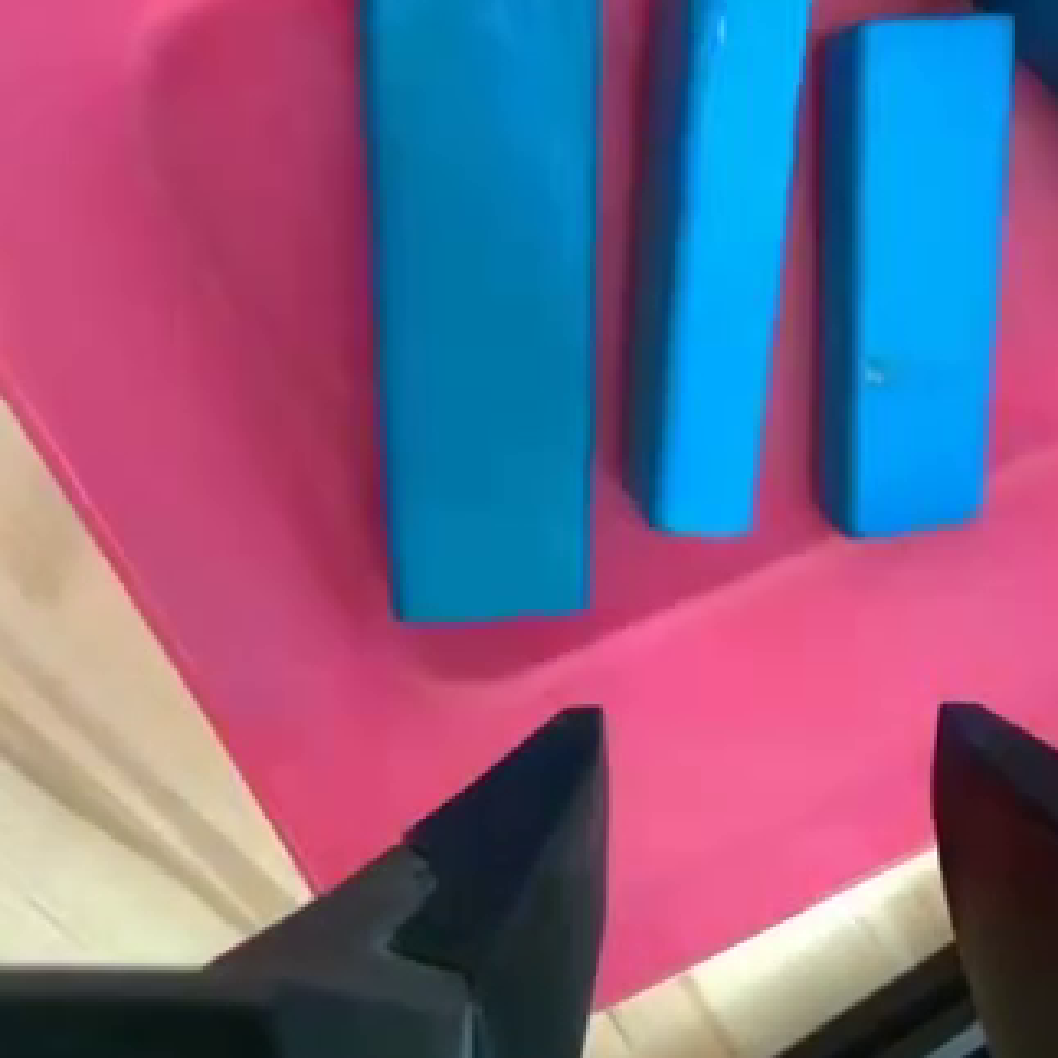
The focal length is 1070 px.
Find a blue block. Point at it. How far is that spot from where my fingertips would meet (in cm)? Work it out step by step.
Where the fingertips would meet: at (768, 759), depth ≈ 10.9 cm
Blue block: at (915, 73), depth ≈ 13.9 cm
Forward = object depth − fingertip depth = 13.9 − 10.9 = 3.0 cm
Right of the fingertips ≈ 2.2 cm
Down from the fingertips ≈ -8.5 cm
Total distance = √(forward² + right² + down²) = √(3.0² + 2.2² + (-8.5)²) = 9.3 cm
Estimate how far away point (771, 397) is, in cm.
17.0
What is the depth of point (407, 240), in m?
0.130
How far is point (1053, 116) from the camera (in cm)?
16.5
